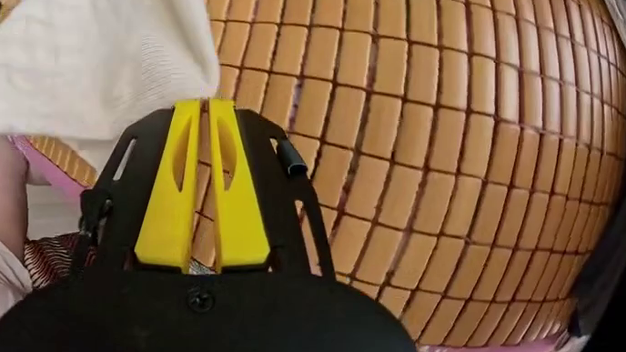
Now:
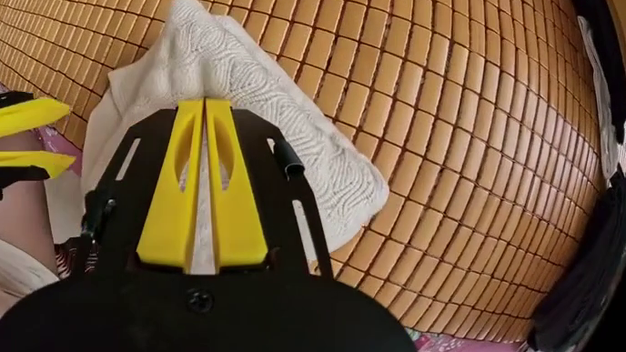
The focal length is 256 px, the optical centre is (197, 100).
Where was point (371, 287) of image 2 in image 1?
hidden
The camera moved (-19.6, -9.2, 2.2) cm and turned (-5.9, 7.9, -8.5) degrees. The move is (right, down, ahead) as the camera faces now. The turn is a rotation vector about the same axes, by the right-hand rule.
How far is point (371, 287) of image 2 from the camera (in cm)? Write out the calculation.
Same point in image 1: hidden, so can't triangulate
Depth by eye ≈ 18.7 cm
